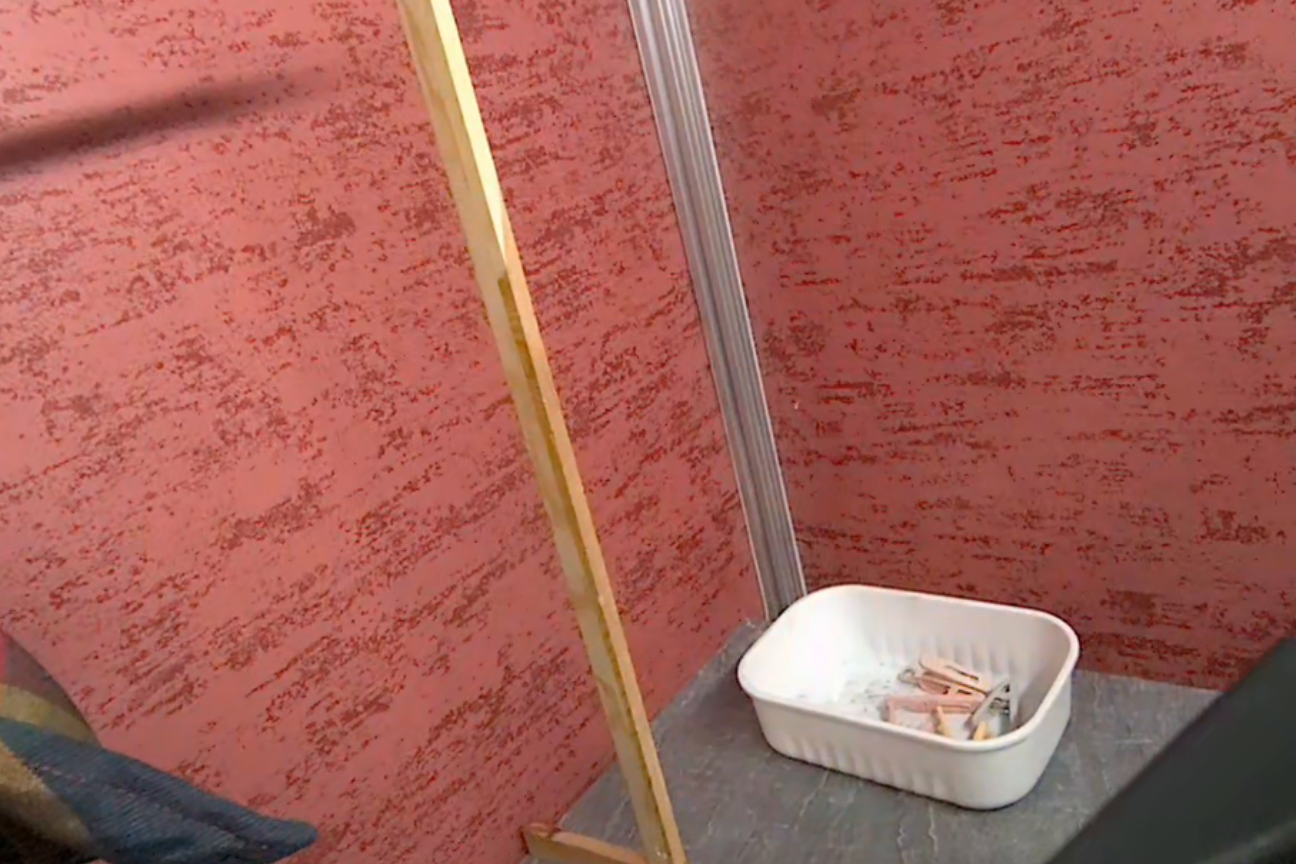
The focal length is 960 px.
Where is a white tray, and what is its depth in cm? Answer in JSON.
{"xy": [838, 646], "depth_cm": 84.7}
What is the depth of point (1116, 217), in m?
0.678
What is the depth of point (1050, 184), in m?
0.696
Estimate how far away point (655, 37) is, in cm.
81.2
